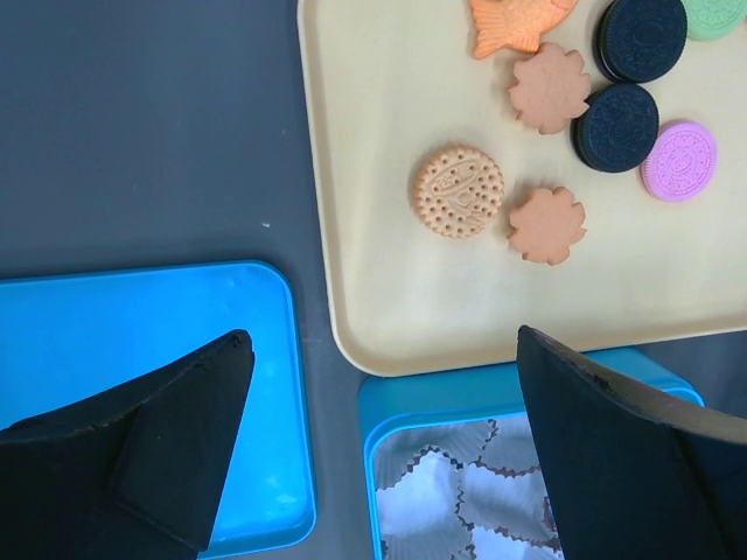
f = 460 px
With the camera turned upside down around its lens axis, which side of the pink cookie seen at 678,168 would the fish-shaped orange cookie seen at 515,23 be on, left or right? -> right
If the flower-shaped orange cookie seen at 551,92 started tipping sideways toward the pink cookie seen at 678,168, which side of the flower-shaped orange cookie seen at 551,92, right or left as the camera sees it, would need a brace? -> right
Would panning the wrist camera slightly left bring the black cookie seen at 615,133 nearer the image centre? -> no
